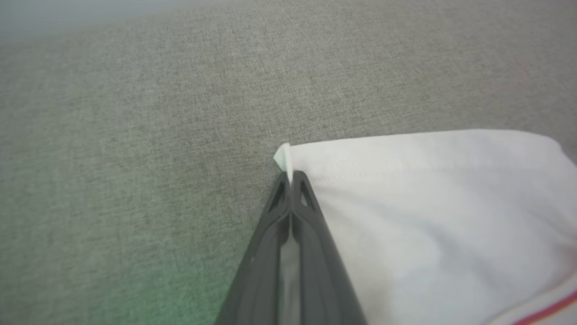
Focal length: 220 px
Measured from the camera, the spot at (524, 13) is 119 millimeters away.
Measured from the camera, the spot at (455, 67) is 112 millimeters away.
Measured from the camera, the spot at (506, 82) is 109 millimeters away.
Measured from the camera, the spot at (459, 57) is 115 millimeters away.
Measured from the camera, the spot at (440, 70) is 111 millimeters away.
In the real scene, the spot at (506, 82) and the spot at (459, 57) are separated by 27 millimeters, point to point.
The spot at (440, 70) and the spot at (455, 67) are 10 millimeters apart.
